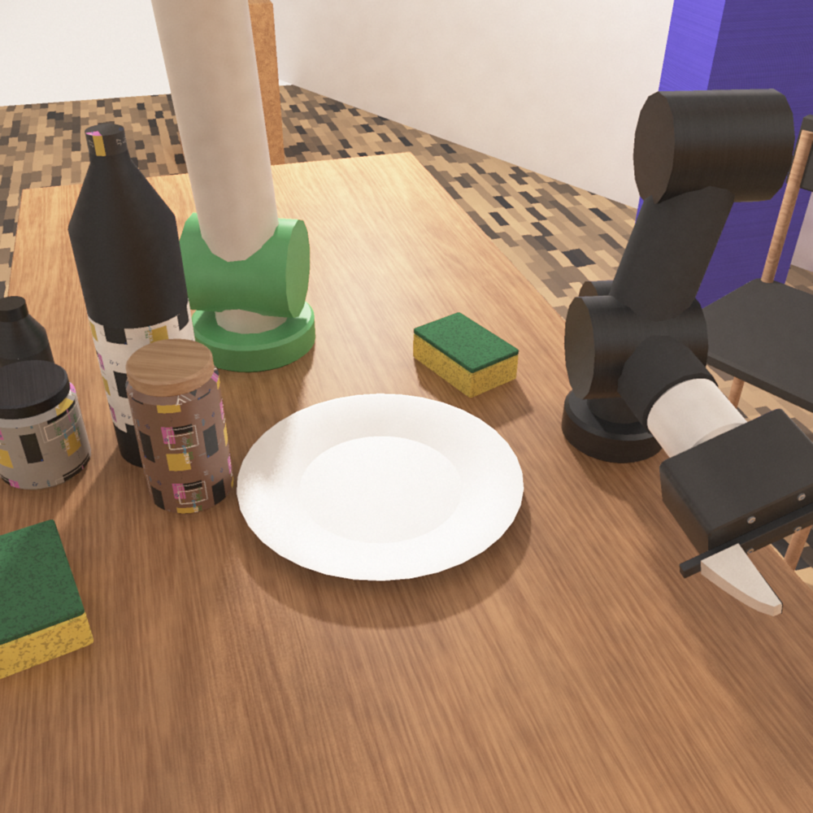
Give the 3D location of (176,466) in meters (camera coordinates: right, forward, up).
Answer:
(-0.197, 0.735, -0.051)

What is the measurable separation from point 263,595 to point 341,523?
0.099m

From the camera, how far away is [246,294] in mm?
921

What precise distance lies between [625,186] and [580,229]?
1.181 feet

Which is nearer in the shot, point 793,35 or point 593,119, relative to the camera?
point 793,35

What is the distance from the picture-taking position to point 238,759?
57.8 centimetres

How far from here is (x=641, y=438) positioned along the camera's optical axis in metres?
0.819

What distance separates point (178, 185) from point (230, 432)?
2.289 feet

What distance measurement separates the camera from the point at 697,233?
61.6cm

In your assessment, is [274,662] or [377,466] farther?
[377,466]

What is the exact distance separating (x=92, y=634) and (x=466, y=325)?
51.5 centimetres

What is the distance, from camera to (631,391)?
62.4cm

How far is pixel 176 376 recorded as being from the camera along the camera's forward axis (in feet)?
2.283

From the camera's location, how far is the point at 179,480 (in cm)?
74.4

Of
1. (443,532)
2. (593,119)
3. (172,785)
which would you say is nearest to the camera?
(172,785)

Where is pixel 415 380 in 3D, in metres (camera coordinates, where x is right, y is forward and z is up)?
(0.009, 0.953, 0.028)

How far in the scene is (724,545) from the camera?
0.539 m
